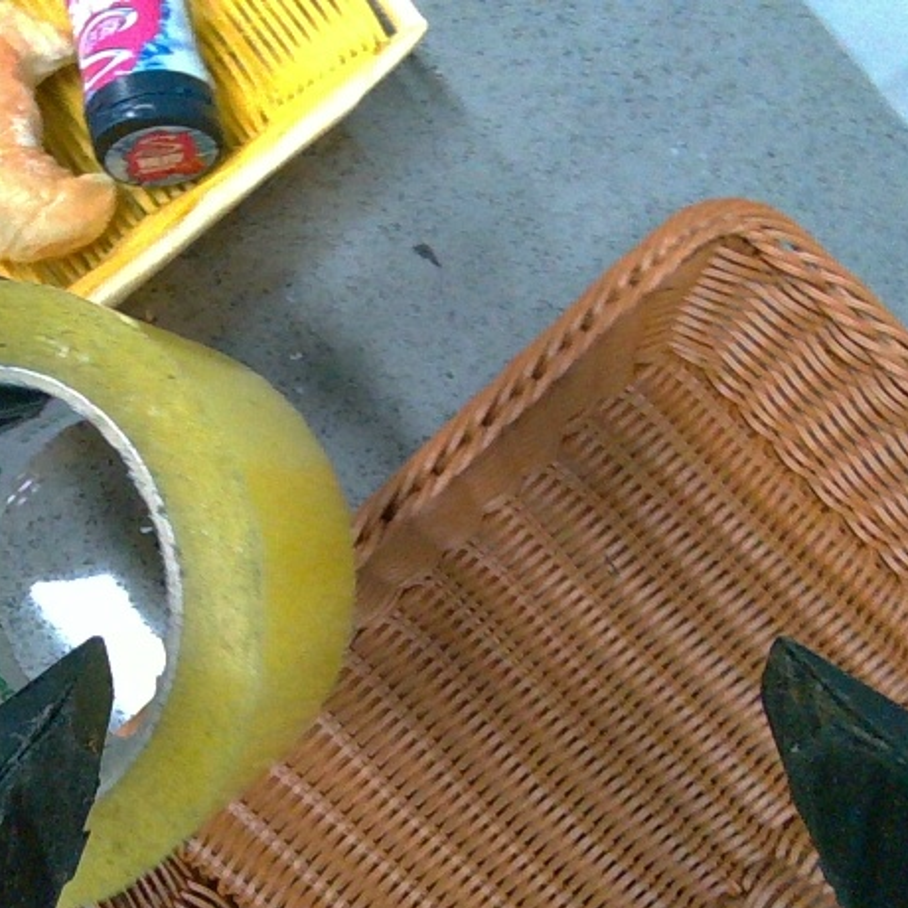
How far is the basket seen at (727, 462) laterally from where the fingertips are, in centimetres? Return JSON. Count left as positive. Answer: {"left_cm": -14}
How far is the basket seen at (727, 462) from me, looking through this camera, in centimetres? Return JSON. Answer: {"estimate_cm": 31}
